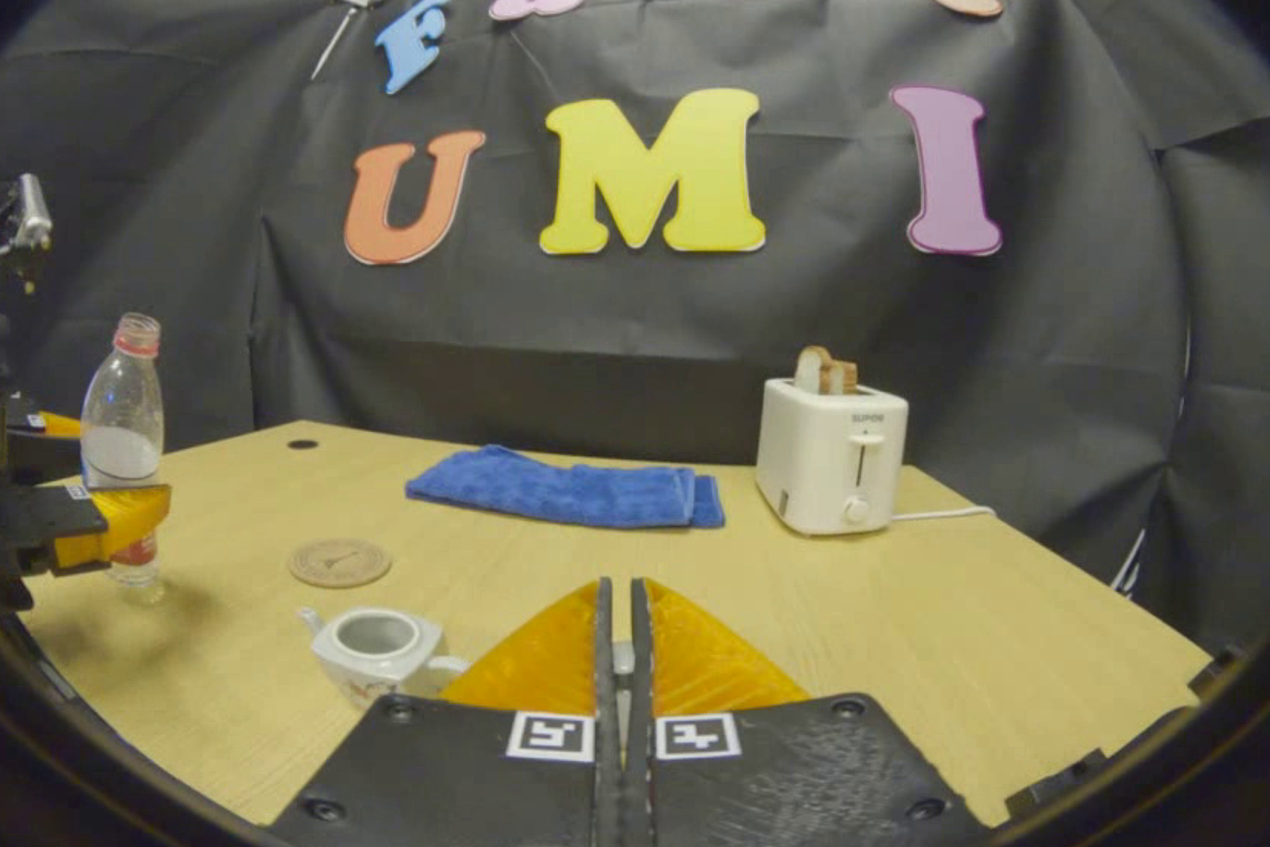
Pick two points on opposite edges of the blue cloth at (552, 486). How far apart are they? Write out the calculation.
Actual size ≈ 36.1 cm
Edge pixels: (426, 471), (721, 506)
Size in the image = √((721 - 426)² + (506 - 471)²) = 297 px
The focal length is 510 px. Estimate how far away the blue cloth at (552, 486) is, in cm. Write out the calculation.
Distance = focal length × actual size / size in the image = 510 × 36.1 / 297 = 62.0 cm
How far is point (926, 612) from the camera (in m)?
0.31
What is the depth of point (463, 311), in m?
0.83
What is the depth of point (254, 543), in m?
0.39
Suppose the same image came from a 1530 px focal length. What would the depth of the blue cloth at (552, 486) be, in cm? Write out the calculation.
Distance = focal length × actual size / size in the image = 1530 × 36.1 / 297 = 186.0 cm
